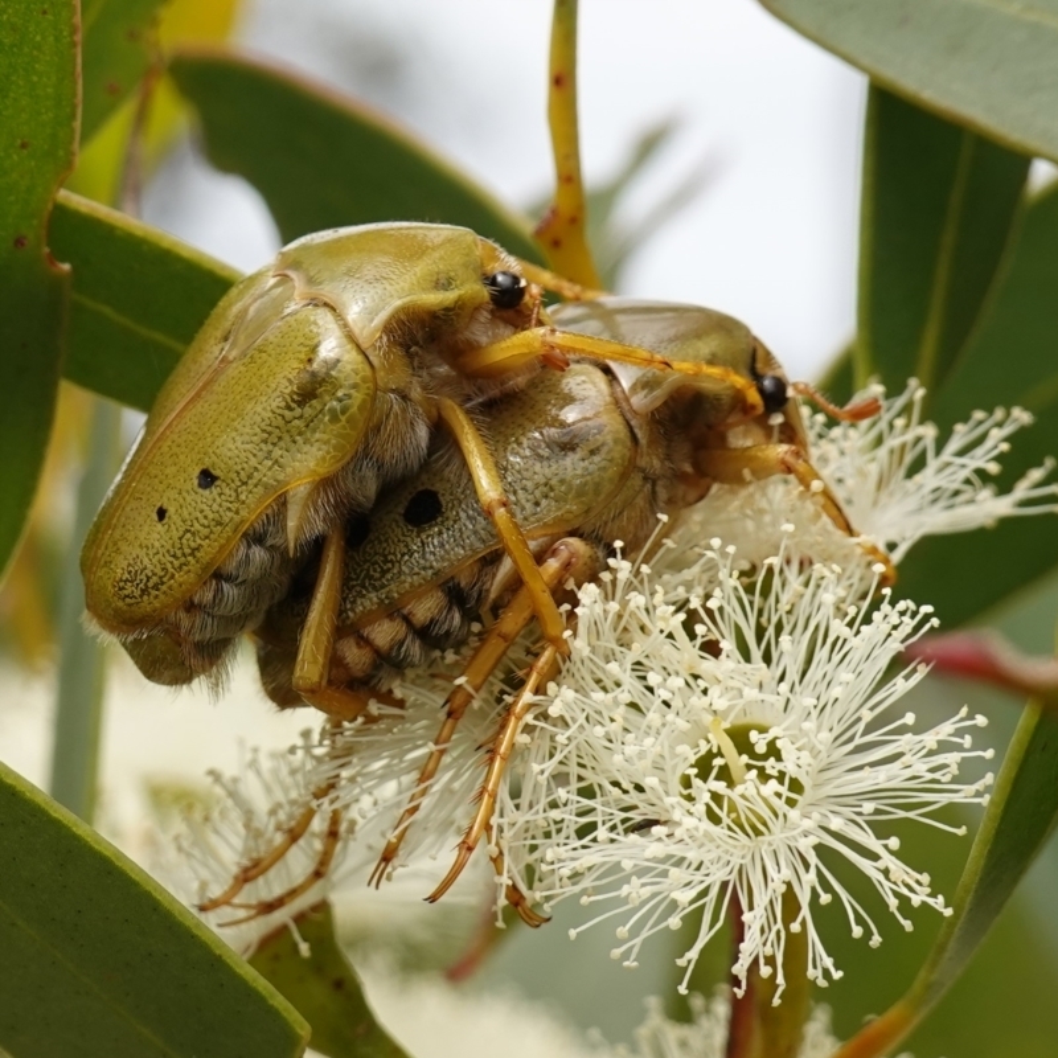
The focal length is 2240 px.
The white eucalyptus flower located at 730,759 sits 3.5 inches from the camera.
In the depth comparison of the surface at 85,790 and the surface at 651,648, the closer one is the surface at 651,648.
The beetle located at 314,435 appears at a camera distance of 3.3 inches.
The distance from the camera to the surface at 245,327 is 3.5 inches.
